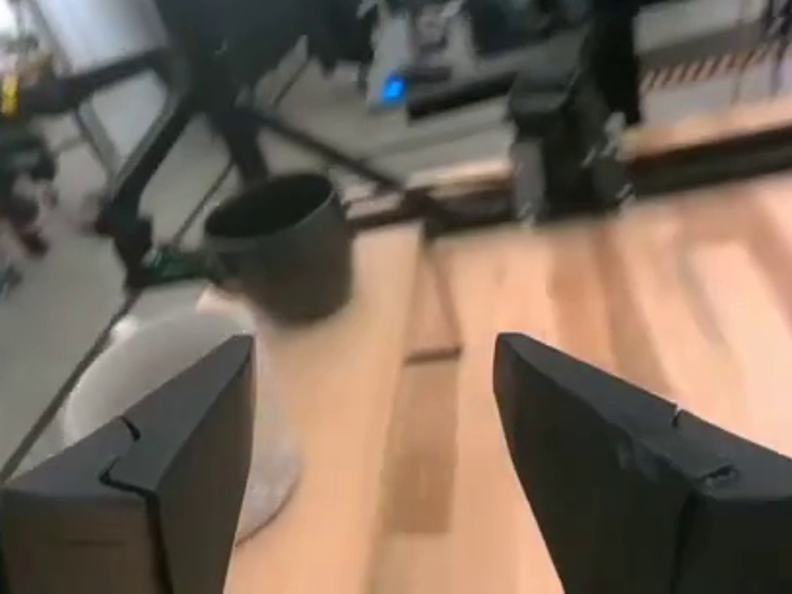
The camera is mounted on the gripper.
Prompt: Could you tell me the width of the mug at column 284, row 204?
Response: 3.9 inches

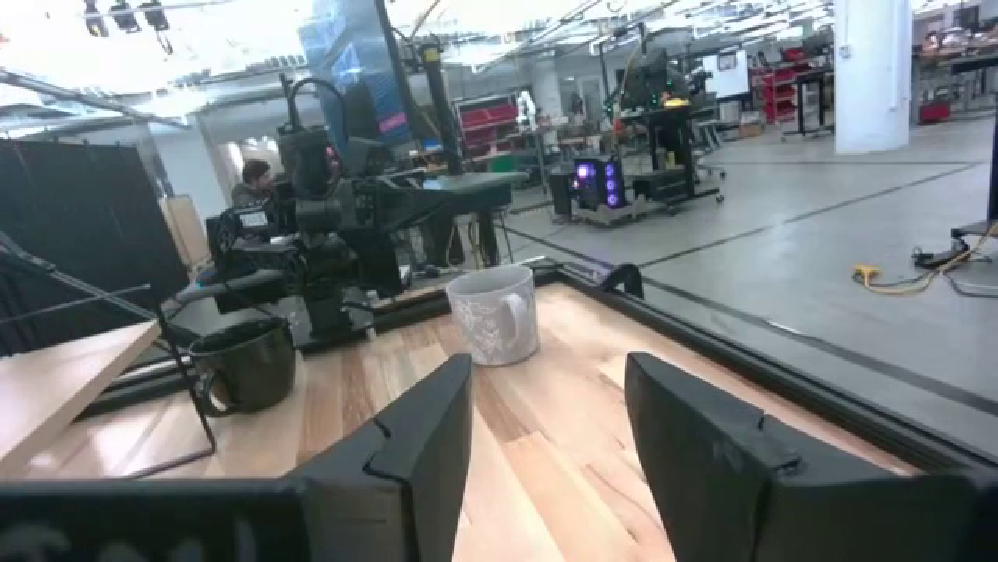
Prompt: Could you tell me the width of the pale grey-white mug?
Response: 3.5 inches

